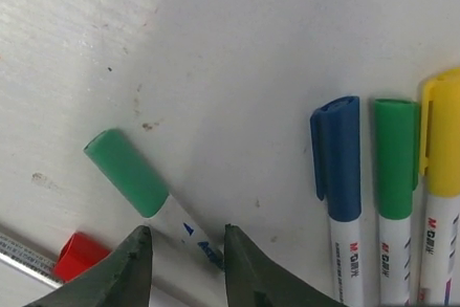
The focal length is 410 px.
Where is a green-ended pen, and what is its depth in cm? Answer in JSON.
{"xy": [117, 158], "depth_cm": 13.0}
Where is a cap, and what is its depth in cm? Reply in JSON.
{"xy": [333, 122], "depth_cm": 12.3}
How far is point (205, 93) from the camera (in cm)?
12.9
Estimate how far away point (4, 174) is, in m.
0.141
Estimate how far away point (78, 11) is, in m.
0.118
